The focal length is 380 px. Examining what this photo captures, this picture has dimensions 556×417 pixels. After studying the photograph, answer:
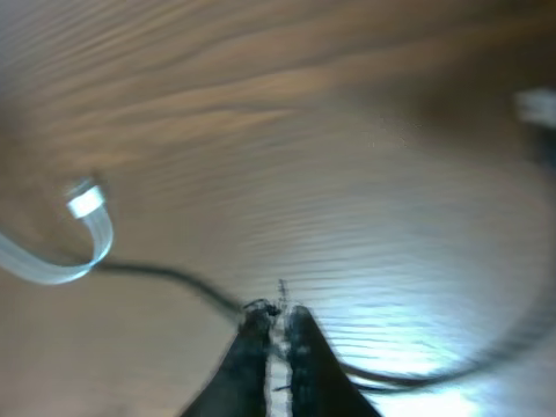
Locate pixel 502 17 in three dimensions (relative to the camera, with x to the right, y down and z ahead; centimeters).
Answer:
(9.6, -8.2, 16.0)

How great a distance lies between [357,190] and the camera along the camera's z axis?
193 millimetres

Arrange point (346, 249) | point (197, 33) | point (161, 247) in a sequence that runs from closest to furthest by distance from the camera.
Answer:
point (346, 249) → point (197, 33) → point (161, 247)

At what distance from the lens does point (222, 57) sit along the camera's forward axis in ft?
0.703

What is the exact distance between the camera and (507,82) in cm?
16.2

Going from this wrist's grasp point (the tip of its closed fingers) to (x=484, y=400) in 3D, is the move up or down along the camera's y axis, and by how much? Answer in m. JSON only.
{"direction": "down", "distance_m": 0.057}

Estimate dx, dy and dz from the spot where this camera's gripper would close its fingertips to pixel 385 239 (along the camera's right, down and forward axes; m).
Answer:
(0.056, -0.019, 0.095)

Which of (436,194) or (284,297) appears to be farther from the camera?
(284,297)

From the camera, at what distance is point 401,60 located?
17.8 cm

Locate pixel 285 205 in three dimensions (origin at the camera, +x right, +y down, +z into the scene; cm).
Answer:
(0.4, -0.2, 20.9)

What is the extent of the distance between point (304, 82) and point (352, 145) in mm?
42

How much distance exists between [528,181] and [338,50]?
0.349ft

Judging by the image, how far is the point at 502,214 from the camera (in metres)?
0.168

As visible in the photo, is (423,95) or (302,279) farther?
(302,279)

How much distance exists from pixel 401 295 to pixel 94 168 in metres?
0.218

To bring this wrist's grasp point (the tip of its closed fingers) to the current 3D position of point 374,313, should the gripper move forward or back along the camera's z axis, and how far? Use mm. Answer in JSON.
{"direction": "forward", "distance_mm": 101}

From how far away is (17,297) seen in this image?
1.031 ft

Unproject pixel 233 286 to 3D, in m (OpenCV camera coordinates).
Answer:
(-0.027, 0.047, 0.228)

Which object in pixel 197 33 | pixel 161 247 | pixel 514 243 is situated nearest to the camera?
pixel 514 243

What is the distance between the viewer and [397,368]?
0.194 meters

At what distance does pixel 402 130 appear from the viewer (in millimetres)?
181

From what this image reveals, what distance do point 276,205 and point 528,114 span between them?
0.411 ft

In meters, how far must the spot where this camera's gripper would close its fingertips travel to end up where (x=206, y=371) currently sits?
0.170

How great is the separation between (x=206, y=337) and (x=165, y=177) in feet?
0.347

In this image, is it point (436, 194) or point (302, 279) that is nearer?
point (436, 194)

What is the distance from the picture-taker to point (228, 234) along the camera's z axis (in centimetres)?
22.5

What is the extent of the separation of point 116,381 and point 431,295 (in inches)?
9.19
